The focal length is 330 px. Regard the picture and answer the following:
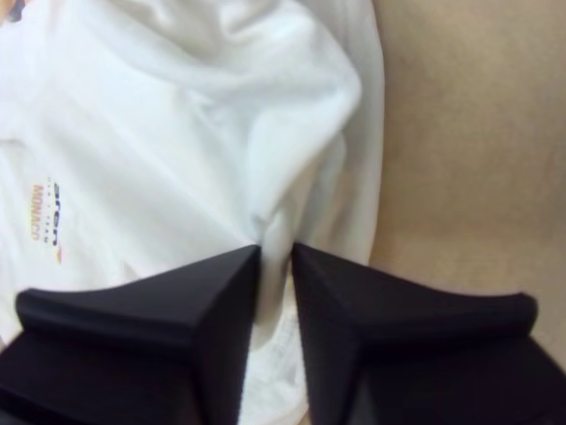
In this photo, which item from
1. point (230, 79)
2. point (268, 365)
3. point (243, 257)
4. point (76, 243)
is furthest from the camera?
point (76, 243)

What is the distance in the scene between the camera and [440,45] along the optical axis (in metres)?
0.12

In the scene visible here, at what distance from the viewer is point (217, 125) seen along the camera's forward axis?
0.12 meters

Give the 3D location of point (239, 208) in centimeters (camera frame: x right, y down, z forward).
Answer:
(-1.6, -0.1, 12.1)

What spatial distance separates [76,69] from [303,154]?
141mm

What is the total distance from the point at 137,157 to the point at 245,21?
3.04 inches

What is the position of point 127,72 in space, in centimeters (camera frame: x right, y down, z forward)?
(-7.3, -6.3, 13.2)

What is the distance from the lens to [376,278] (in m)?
0.07

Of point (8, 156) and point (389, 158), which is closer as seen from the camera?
point (389, 158)

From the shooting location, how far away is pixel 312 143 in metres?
0.11

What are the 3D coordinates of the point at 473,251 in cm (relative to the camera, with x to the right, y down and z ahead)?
(8.0, 1.9, 12.3)

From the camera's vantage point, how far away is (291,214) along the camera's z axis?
112 millimetres

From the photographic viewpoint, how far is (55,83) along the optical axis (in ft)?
0.51

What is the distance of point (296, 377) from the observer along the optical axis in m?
0.13

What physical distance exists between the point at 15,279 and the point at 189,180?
185 mm

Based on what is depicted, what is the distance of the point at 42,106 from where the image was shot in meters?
0.16

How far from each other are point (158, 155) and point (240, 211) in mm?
47

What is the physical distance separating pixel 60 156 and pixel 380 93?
167mm

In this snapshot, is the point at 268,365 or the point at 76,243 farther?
the point at 76,243

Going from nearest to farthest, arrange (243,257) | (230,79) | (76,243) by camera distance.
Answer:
1. (243,257)
2. (230,79)
3. (76,243)

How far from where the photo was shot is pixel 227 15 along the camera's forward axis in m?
0.11

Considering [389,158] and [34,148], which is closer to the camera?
[389,158]

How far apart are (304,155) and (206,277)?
0.06 metres
